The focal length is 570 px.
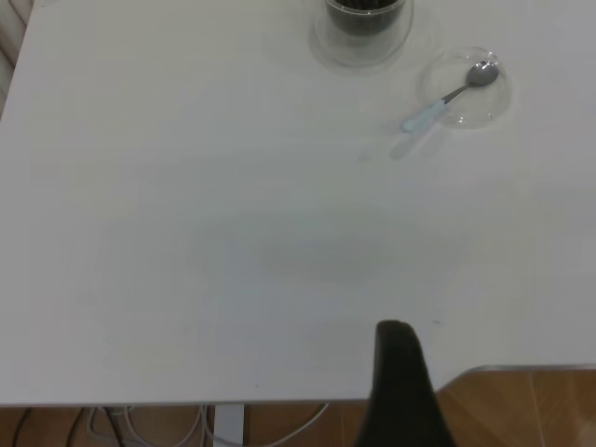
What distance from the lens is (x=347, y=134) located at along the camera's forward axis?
0.558 m

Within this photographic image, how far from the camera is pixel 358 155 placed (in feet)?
1.798

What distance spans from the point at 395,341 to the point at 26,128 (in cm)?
56.8

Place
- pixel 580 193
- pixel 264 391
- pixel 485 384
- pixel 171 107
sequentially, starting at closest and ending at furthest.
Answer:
pixel 264 391, pixel 580 193, pixel 171 107, pixel 485 384

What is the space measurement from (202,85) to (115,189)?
141mm

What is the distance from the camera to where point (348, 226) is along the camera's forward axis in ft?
1.702

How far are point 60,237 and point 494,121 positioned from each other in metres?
0.425

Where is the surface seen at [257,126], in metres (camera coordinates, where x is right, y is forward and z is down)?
(-0.047, 0.568, -0.104)

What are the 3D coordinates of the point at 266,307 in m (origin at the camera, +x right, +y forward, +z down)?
(-0.033, 0.492, 0.067)

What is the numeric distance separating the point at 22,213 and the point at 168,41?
0.234 meters

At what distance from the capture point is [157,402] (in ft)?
1.523

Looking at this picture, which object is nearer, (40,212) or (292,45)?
(40,212)

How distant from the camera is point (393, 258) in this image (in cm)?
50.4

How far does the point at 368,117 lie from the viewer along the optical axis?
565 mm

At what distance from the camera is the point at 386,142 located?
1.813 ft

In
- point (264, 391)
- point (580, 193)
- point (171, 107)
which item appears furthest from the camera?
point (171, 107)

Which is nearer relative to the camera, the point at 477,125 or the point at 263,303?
the point at 263,303

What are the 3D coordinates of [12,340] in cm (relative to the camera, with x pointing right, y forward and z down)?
(-24.9, 49.2, 9.5)

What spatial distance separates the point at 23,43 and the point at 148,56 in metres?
0.142

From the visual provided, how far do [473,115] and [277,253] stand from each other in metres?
0.236

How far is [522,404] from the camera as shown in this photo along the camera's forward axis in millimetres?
1159

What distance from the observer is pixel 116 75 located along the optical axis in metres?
0.602
